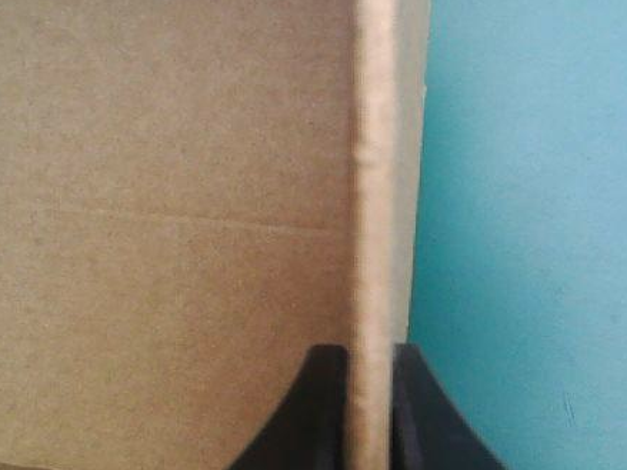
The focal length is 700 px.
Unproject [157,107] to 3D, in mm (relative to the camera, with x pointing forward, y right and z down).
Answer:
(179, -39, -32)

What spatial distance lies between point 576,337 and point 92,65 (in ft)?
0.65

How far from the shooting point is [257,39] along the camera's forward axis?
17.1 centimetres

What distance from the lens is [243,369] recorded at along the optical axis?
18.8 centimetres

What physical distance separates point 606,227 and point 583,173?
2.3cm

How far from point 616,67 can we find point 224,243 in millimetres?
176

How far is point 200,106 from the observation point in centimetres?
17.7

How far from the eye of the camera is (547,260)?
0.27 meters

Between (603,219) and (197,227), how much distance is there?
0.17m

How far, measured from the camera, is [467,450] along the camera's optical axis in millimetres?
86

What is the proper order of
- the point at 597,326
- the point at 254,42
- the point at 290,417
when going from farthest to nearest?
the point at 597,326 > the point at 254,42 > the point at 290,417

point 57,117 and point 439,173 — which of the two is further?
point 439,173

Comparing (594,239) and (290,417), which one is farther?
(594,239)

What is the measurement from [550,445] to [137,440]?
15.8 cm

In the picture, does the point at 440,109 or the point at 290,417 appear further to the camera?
the point at 440,109

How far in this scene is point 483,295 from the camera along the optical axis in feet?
0.91

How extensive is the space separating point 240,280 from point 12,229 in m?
0.06

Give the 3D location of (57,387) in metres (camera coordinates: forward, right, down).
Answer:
(0.199, -0.069, 0.041)

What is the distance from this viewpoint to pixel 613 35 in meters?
0.27

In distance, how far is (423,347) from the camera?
28.1 cm

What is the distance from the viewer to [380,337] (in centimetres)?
9.3

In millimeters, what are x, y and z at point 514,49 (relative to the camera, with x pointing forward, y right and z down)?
(274, 80, -74)

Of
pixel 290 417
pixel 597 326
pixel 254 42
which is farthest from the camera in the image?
pixel 597 326
